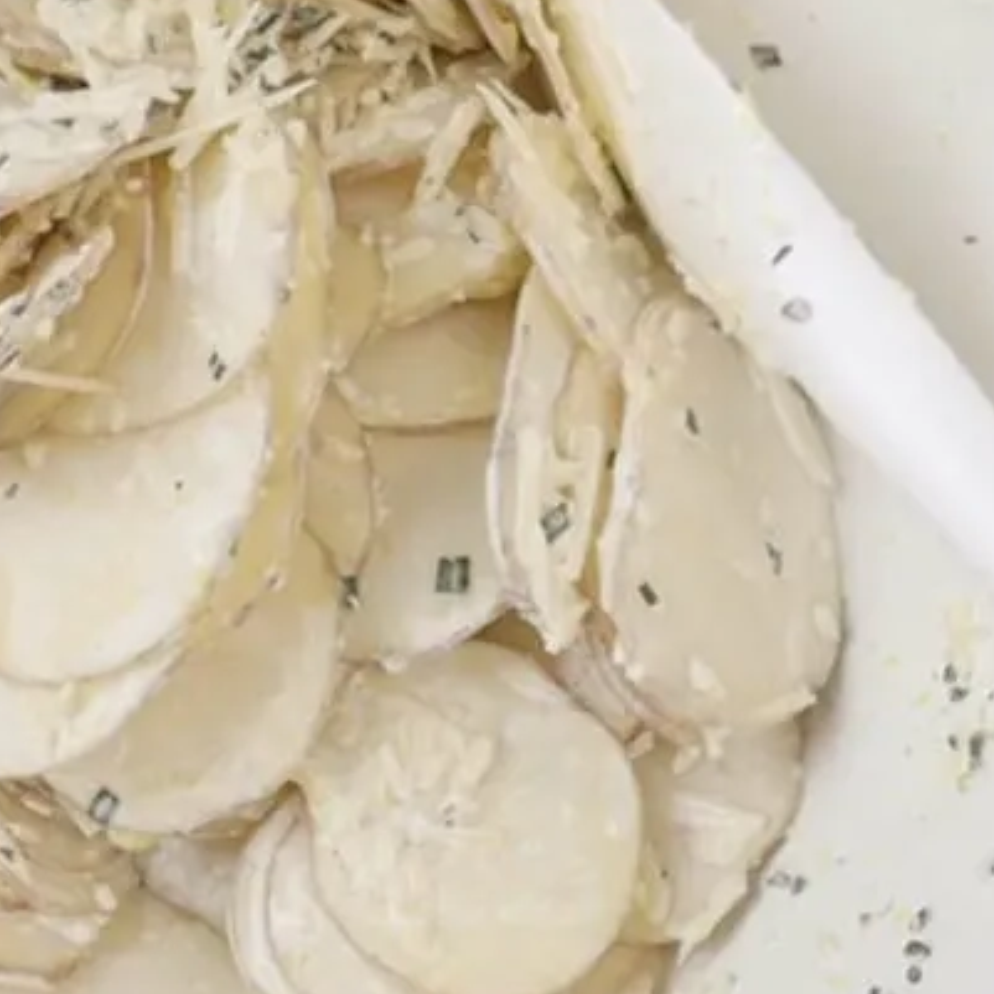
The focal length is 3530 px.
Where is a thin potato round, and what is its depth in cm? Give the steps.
Position in the image: (720, 531)
Opposite edges: (690, 303), (739, 725)
Size in pixels = √((739 − 690)² + (725 − 303)²) = 425 px
Physical size ≈ 6.6 cm
Distance = focal length × physical size / size in pixels = 3530 × 6.6 / 425 = 54.8 cm
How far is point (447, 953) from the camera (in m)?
0.55
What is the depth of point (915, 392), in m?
0.51
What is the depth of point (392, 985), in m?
0.55
